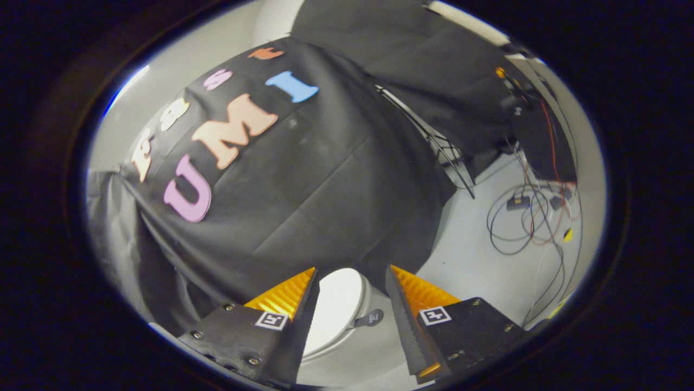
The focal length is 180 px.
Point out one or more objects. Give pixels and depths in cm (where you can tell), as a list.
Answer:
- thin black stand (450,157): 102.5 cm
- white toilet (339,309)

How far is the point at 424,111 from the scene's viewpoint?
2.670 ft

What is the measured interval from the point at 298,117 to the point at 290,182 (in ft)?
1.261

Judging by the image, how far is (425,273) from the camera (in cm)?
86.7

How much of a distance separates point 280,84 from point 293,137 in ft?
1.349

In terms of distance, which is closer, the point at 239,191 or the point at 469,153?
the point at 239,191

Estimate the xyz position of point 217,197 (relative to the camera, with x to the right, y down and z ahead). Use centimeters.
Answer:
(-63.9, -2.9, 68.5)

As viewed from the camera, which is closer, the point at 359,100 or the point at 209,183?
the point at 209,183

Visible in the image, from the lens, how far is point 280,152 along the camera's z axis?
754 millimetres

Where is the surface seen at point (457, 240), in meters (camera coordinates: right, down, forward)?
(0.600, 0.243, 0.841)

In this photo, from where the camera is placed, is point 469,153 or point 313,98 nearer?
point 313,98

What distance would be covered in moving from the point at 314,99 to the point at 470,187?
3.906ft

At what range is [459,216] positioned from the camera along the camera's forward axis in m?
0.971

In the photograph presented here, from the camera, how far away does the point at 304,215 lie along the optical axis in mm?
788

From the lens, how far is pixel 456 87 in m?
0.578

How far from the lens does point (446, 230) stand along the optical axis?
0.990 m

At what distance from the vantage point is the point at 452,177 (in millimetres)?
1137

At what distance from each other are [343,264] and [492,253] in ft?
2.370
